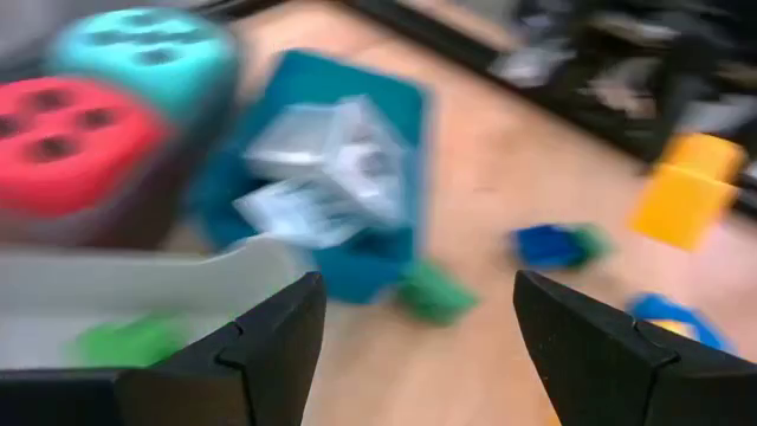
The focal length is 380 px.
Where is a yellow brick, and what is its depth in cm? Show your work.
Pixel: (687, 199)
Endpoints: (665, 242), (698, 175)
Span in pixels = sqrt((698 - 665)^2 + (242 - 175)^2) = 75 px
True span ≈ 3.7 cm
Depth = focal length * true span / span in pixels = 380 * 3.7 / 75 = 18.7 cm
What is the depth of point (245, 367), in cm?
5.9
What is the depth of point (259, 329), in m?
0.071
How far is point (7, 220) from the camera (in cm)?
17.0
